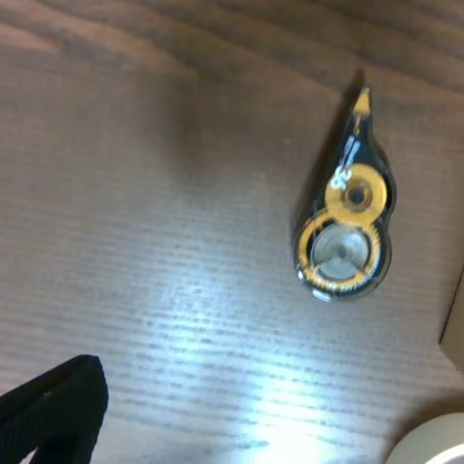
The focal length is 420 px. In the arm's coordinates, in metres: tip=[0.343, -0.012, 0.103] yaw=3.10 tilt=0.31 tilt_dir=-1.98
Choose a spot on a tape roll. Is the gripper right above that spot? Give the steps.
Tape roll: pixel (453, 437)
Where the gripper would land: (265, 262)
Error right in the picture ≈ 0.098 m
Error up in the picture ≈ -0.093 m
Picture right, in the arm's axes = (cos(yaw), sin(yaw)) = (cos(3.10), sin(3.10)) = (-0.999, 0.042)
Picture up, in the arm's axes = (-sin(yaw), cos(yaw)) = (-0.042, -0.999)
Move = error right · picture right + error up · picture up = 0.098 · (-0.999, 0.042) + (-0.093) · (-0.042, -0.999) = (-0.094, 0.097) m
Goal = tip + move = (0.343, -0.012) + (-0.094, 0.097) = (0.249, 0.085) m
Distance to move = √((-0.094)² + 0.097²) = 0.135 m
Lined up (within 0.02 m)? 0.135 ≥ 0.02, so no
